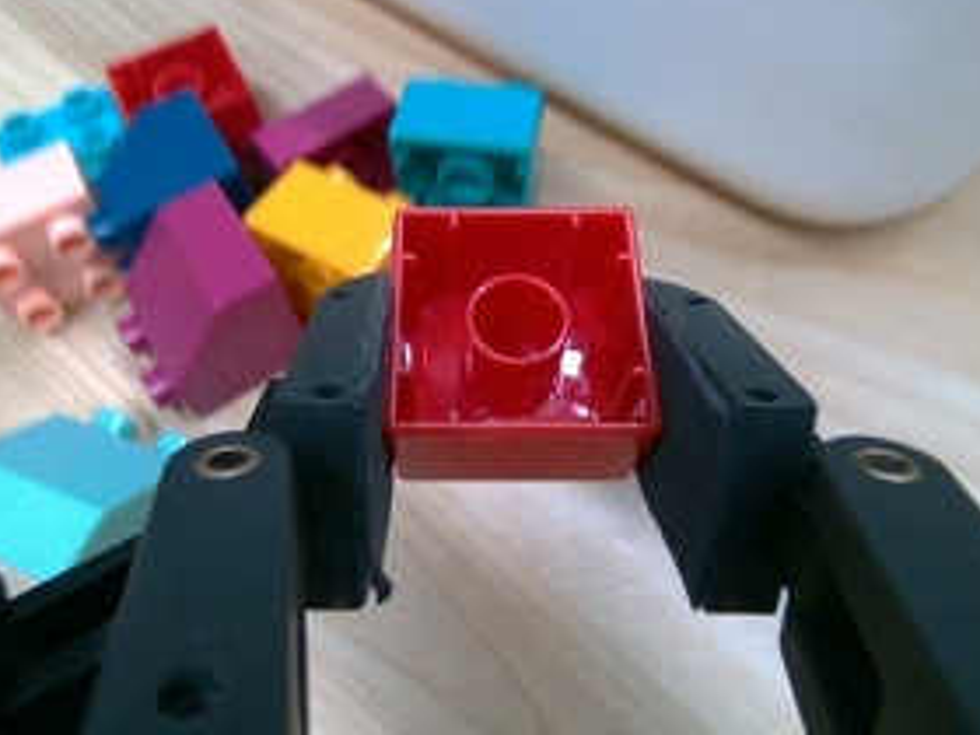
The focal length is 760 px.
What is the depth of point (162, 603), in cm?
5.4
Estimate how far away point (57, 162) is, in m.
0.17
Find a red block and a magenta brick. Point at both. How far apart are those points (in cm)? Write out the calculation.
Red block: pixel (537, 306), depth ~ 9.8 cm
Magenta brick: pixel (211, 323), depth ~ 14.6 cm
Offset in the image plane ~ 5.7 cm
Depth offset = 14.6 - 9.8 = 4.8 cm
Distance = sqrt(offset in the image plane**2 + depth offset**2) = sqrt(5.7**2 + 4.8**2) = 7.5 cm
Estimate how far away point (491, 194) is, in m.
0.18
